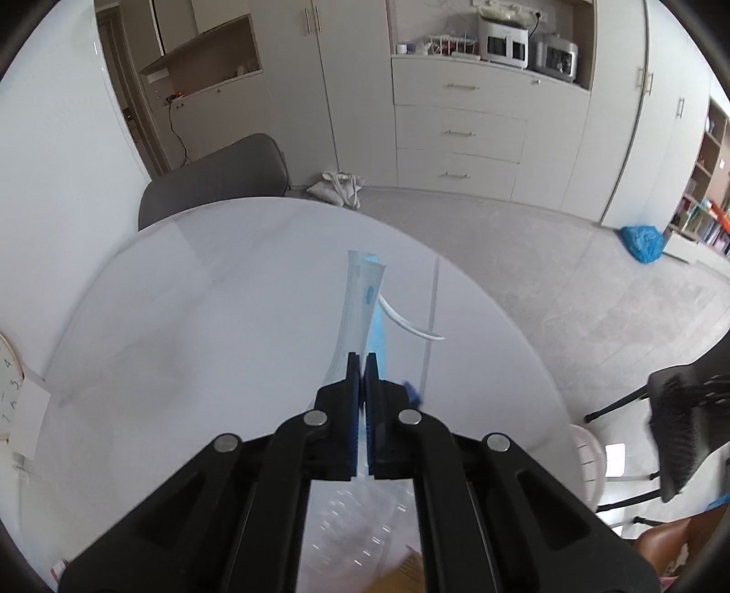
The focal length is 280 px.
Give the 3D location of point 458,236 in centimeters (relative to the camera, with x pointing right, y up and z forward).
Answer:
(55.6, 33.5, 150.5)

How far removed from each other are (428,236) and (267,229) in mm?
1198

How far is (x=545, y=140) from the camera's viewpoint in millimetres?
1198

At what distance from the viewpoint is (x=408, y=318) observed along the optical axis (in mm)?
341

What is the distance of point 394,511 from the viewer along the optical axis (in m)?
0.21

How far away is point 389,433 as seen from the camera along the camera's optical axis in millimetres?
78

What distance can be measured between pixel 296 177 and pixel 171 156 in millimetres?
1289

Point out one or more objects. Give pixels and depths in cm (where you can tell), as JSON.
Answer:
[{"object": "blue bag", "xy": [641, 242]}, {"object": "clear plastic bottle", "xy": [361, 520]}, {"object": "light blue face mask", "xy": [361, 301]}, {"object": "round white table", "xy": [205, 319], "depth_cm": 36.8}]

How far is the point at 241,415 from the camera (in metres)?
0.28

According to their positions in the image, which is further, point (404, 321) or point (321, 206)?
point (321, 206)

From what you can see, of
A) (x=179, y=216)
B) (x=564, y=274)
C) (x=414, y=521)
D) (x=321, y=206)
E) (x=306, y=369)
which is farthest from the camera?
(x=564, y=274)

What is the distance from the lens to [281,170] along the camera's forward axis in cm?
64.1

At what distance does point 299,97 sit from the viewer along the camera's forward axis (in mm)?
1380

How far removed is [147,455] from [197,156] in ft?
7.80

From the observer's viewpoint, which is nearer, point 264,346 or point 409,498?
point 409,498

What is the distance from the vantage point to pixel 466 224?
156.4 centimetres

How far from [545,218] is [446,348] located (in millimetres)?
1800

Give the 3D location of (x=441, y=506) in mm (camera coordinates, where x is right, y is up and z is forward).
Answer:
(18, -47, 48)
